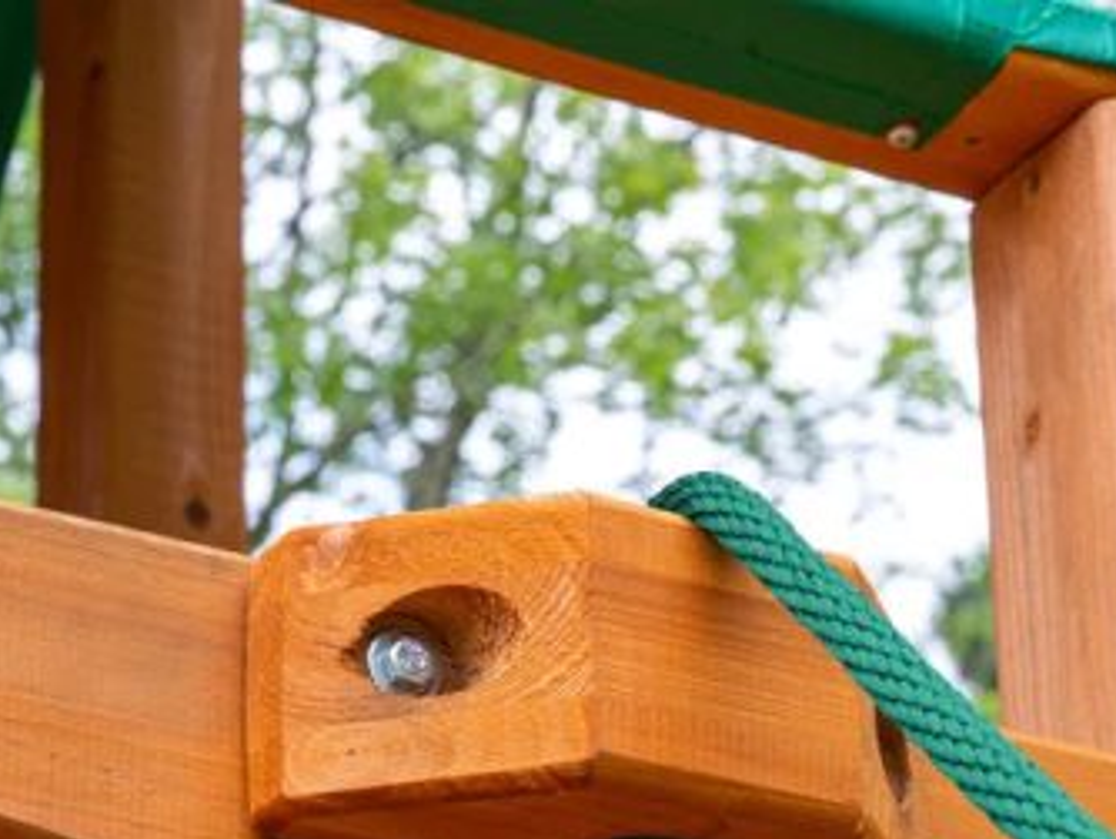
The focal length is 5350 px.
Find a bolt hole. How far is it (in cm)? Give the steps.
Position in the image: (446, 633)
Opposite edges: (355, 643), (516, 626)
Span in pixels = √((516 - 355)² + (643 - 626)²) = 162 px
Actual span ≈ 5.7 cm
Depth = focal length × actual span / span in pixels = 5350 × 5.7 / 162 = 188.2 cm
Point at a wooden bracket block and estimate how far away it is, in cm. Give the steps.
Position in the image: (569, 716)
Opposite edges: (248, 616), (910, 817)
Span in pixels = √((910 - 248)² + (817 - 616)²) = 692 px
Actual span ≈ 24.5 cm
Depth = focal length × actual span / span in pixels = 5350 × 24.5 / 692 = 189.4 cm
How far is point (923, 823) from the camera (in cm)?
203.2
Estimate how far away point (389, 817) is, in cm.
188.4
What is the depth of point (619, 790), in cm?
188.3
